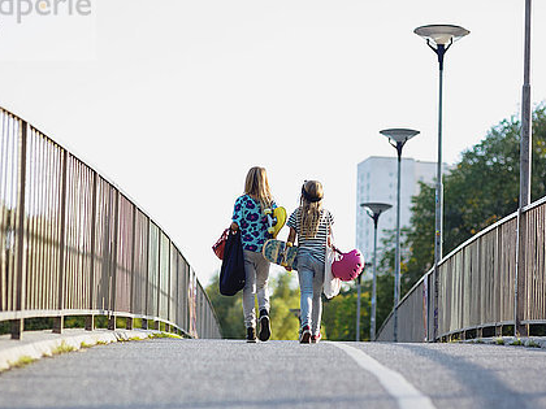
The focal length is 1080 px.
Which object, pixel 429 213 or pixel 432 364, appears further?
pixel 429 213

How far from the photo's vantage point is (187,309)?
24196mm

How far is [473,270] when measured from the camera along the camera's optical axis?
1868 cm

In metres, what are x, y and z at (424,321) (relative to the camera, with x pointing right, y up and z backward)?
(3.71, -2.87, -26.40)

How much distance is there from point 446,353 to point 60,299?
134 inches

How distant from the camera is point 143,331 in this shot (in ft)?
45.9

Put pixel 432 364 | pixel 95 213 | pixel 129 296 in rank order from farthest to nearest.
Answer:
pixel 129 296 > pixel 95 213 > pixel 432 364

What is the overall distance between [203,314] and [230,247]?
19.3 metres

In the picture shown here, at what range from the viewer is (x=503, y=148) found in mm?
50208

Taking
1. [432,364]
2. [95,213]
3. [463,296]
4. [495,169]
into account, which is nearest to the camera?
[432,364]

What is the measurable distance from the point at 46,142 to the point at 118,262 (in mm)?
3813

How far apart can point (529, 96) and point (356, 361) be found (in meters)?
11.6

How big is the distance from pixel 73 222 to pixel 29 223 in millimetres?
1711

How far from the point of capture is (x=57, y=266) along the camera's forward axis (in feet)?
31.2

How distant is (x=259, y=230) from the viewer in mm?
11626

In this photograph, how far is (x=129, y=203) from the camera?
550 inches

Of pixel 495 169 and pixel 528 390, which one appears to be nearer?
pixel 528 390

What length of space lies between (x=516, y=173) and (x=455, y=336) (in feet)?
95.8

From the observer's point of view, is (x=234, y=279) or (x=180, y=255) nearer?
(x=234, y=279)

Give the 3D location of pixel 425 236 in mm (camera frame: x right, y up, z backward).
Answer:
(7381, -1570, -52152)

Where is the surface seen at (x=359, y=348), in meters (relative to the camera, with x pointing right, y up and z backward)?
(0.79, -1.32, -9.88)

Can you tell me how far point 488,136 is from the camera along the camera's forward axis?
51.6m

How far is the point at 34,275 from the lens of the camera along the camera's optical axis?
342 inches
